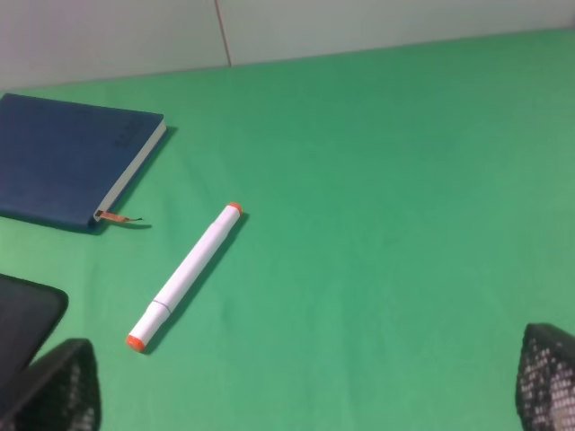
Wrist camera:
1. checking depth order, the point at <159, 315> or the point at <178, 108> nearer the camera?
the point at <159, 315>
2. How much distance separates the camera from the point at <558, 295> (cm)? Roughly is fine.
roughly 40 centimeters
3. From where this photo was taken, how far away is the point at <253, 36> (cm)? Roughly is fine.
roughly 64 centimeters
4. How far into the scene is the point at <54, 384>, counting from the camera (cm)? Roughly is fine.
roughly 10 centimeters
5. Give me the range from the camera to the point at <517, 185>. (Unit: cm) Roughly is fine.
roughly 48 centimeters
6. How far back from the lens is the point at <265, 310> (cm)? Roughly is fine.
roughly 42 centimeters
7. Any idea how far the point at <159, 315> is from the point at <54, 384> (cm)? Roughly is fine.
roughly 33 centimeters
